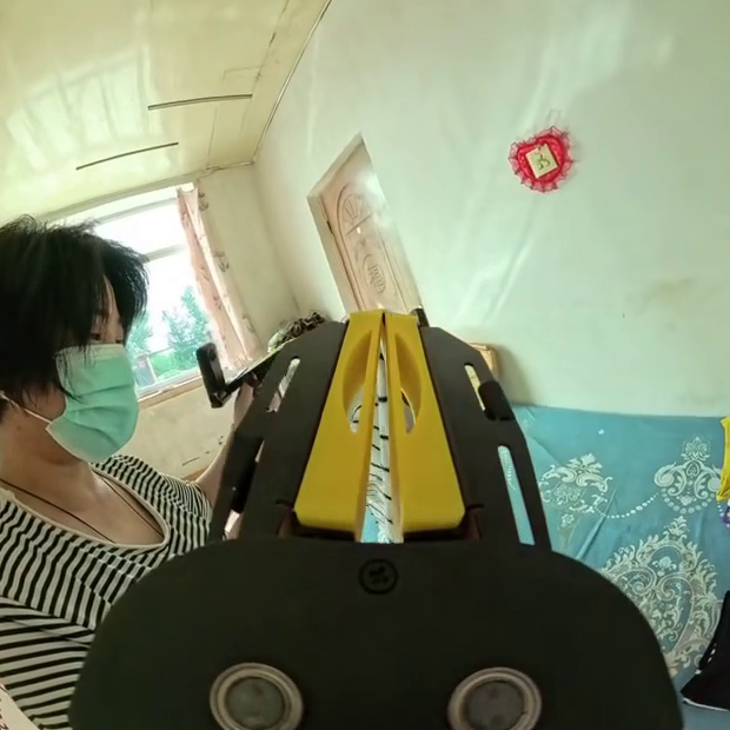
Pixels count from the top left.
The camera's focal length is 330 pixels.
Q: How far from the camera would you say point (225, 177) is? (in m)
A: 4.08
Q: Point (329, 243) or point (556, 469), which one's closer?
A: point (556, 469)
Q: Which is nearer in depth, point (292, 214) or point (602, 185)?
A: point (602, 185)
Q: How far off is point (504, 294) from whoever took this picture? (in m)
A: 1.87
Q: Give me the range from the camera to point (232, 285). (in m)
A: 4.33
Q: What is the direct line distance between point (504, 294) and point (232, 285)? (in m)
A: 3.72
